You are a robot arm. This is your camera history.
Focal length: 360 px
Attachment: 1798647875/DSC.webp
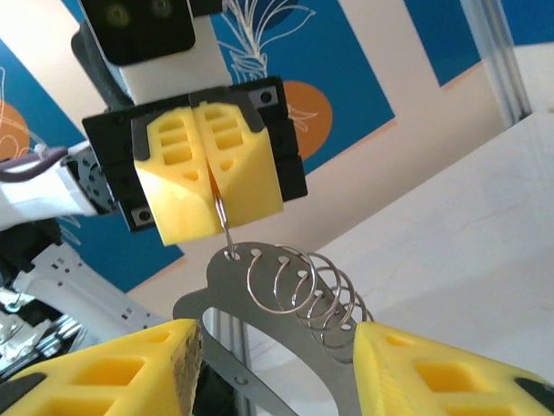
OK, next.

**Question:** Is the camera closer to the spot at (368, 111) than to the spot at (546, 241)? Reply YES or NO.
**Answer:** NO

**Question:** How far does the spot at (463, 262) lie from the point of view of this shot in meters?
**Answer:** 0.508 m

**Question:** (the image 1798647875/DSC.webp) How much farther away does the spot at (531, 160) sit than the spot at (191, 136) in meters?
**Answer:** 0.466 m

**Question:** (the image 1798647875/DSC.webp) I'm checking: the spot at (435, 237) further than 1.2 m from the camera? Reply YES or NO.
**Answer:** NO

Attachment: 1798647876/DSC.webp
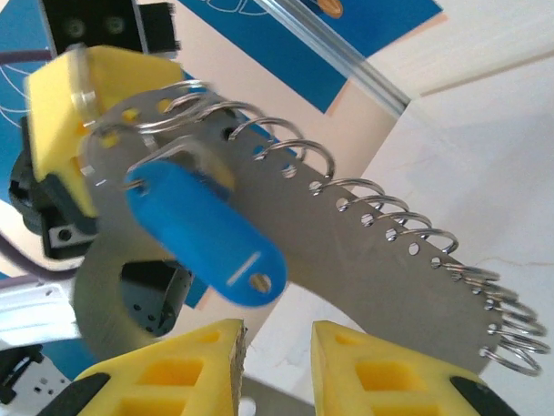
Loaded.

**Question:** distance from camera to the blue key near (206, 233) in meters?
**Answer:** 0.089 m

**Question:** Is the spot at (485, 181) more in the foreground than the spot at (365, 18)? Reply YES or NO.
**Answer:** YES

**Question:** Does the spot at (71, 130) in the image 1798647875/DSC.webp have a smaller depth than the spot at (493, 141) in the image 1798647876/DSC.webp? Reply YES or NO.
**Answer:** NO

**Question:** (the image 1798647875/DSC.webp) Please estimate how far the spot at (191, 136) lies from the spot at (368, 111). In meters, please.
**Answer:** 0.658 m

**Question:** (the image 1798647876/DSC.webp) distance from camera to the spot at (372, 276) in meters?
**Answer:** 0.110 m

